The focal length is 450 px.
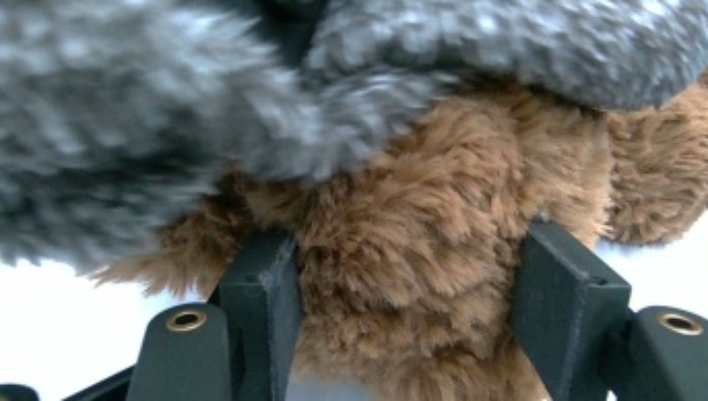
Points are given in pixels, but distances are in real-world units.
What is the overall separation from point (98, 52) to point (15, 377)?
170 mm

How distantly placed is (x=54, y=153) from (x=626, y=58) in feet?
0.360

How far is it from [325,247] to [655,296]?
0.514 ft

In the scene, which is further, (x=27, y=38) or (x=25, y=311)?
(x=25, y=311)

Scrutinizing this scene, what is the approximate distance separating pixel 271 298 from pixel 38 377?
0.163 m

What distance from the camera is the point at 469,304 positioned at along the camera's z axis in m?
0.085

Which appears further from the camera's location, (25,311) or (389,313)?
(25,311)

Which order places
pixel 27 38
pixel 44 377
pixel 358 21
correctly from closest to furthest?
1. pixel 27 38
2. pixel 358 21
3. pixel 44 377

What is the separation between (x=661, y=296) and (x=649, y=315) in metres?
0.136

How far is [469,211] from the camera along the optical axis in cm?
8.0

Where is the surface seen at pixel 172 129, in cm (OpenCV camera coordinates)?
(-3.1, -1.2, 7.8)

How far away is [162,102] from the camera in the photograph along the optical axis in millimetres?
74

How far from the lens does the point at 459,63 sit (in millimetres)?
80

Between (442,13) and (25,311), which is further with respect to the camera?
(25,311)

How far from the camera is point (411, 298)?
83 millimetres

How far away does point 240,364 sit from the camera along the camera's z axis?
6.9 cm

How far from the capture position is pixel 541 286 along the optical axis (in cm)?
7.8

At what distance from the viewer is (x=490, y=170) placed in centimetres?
8.0

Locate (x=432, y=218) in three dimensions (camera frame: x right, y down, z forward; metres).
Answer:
(0.014, 0.003, 0.080)

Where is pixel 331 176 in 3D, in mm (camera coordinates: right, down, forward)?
(-4, -4, 82)

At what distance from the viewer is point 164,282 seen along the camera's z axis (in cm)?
10.9

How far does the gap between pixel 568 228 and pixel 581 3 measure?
0.045m

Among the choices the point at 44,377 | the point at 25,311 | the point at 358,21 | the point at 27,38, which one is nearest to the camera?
the point at 27,38
